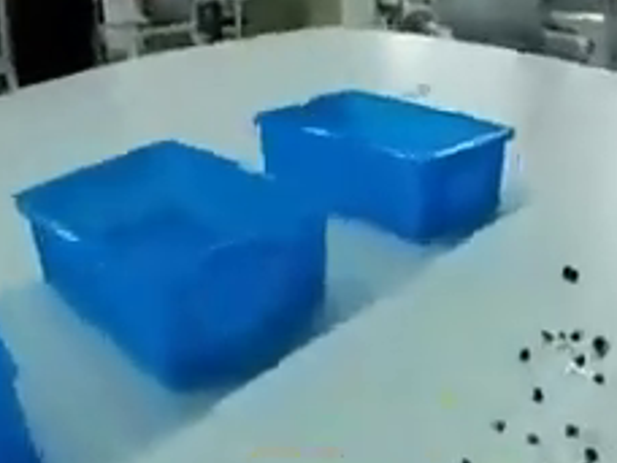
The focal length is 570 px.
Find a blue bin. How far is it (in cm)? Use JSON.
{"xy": [407, 169], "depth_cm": 34.8}
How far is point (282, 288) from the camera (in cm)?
27.4
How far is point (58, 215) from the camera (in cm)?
31.4
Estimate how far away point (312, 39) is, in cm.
116.4
